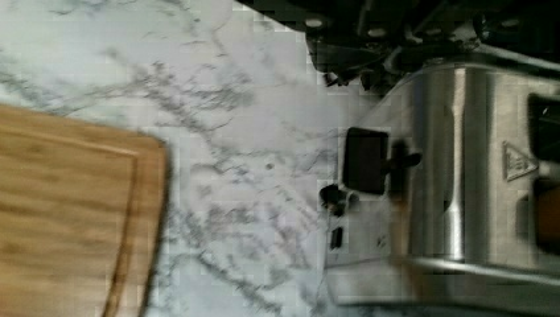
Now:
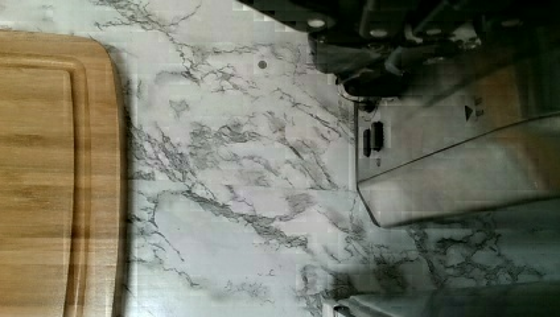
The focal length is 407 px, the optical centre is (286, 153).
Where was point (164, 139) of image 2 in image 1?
[189, 214]
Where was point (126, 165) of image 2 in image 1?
[159, 231]
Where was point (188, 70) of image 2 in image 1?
[215, 165]
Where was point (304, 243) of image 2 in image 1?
[278, 310]
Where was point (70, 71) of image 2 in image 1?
[134, 159]
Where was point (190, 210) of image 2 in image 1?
[199, 270]
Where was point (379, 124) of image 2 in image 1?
[340, 230]
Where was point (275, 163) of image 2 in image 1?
[266, 242]
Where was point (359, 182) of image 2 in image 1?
[326, 268]
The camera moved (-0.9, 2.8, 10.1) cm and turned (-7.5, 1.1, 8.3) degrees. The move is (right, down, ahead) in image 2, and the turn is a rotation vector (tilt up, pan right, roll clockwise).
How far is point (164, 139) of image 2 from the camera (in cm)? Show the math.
Same point in image 1: (189, 214)
Lens distortion: small
Corrected for the turn = (189, 214) rotated by (7.5, -1.1, -8.3) degrees = (188, 174)
Shift in y = 174 - 139 = 35 px
Pixels from centre = 174 - 153 = 21 px
Depth = (focal length * move down - pixels from centre * move ahead) / shift = (407 * 2.8 - 21 * 10.1) / 35 = (1139.6 - 212.1) / 35 = 927.5 / 35 = 26.5 cm
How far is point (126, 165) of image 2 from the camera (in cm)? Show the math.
Same point in image 1: (159, 231)
Lens distortion: small
Corrected for the turn = (159, 231) rotated by (7.5, -1.1, -8.3) degrees = (162, 195)
Shift in x = 162 - 126 = 36 px
Pixels from centre = 162 - 286 = -124 px
Depth = (focal length * move right - pixels from centre * move ahead) / shift = (407 * (-0.9) - (-124) * 10.1) / 36 = (-366.3 - (-1252.4)) / 36 = 886.1 / 36 = 24.6 cm
